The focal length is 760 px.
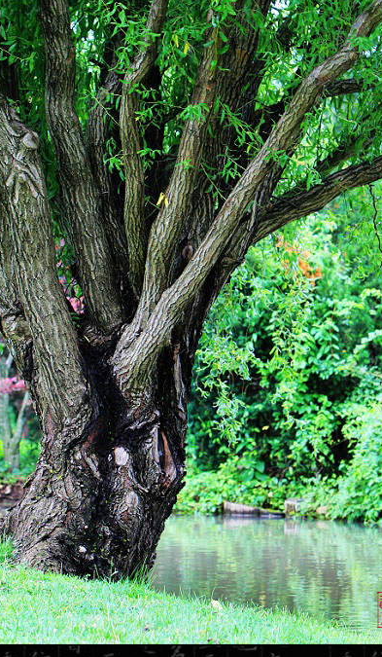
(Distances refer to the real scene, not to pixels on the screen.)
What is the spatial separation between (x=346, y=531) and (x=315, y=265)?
3767 mm

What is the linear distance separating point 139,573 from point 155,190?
2288 mm

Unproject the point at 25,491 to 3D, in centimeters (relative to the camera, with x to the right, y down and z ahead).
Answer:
(-95, 93, 438)

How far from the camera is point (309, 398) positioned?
38.1 feet

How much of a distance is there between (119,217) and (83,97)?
73 centimetres

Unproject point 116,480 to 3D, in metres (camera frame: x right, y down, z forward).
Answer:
(-0.41, 0.83, 4.15)

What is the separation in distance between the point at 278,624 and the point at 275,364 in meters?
3.25

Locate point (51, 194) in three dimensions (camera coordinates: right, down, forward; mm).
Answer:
(-833, -798, 4537)

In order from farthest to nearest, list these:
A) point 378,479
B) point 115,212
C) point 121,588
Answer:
point 378,479, point 115,212, point 121,588

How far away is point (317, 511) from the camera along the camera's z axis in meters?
10.9

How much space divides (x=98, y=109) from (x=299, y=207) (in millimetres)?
1363

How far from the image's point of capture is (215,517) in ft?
37.4

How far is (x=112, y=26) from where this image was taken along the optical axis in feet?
15.2

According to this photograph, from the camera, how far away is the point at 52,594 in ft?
11.3

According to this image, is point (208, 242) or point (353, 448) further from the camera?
point (353, 448)

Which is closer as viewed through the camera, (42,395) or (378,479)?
(42,395)

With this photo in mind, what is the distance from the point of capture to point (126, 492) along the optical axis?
13.5 ft

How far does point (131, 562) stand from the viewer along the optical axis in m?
4.20

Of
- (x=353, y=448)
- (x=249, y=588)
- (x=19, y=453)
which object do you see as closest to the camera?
(x=249, y=588)

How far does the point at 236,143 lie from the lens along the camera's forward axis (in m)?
4.59

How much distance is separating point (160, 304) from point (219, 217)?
55cm

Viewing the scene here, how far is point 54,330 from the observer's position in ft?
13.5

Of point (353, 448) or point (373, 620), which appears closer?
point (373, 620)
